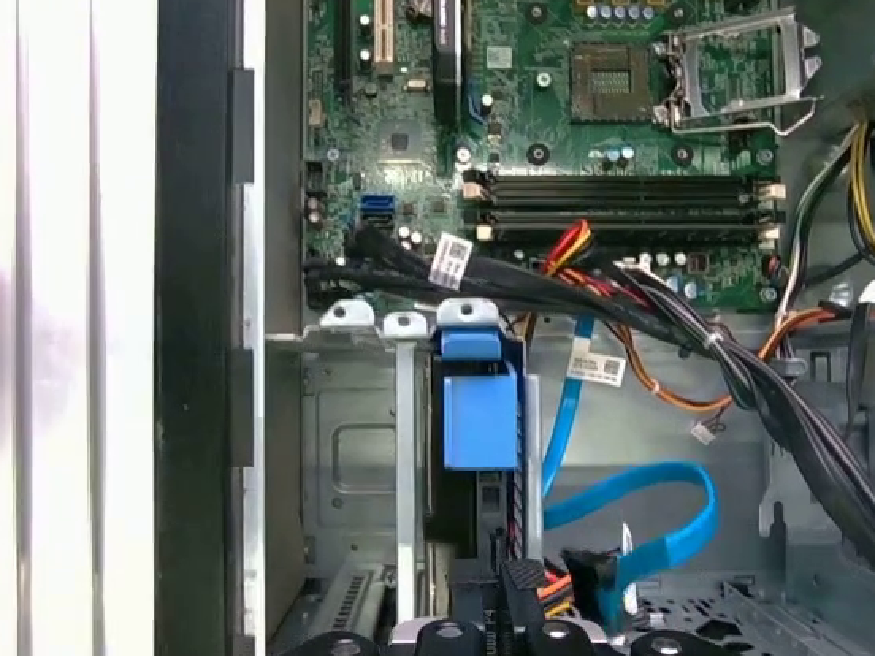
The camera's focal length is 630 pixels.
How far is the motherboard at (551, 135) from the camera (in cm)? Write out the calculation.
True size: about 24.2 cm
Endpoints: (306, 135), (775, 135)
Size in the image = 775 - 306 = 469 px
Depth = focal length * true size / size in the image = 630 * 24.2 / 469 = 32.5 cm
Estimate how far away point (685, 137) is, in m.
0.325
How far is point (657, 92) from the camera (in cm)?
32.6
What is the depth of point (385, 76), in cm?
32.3
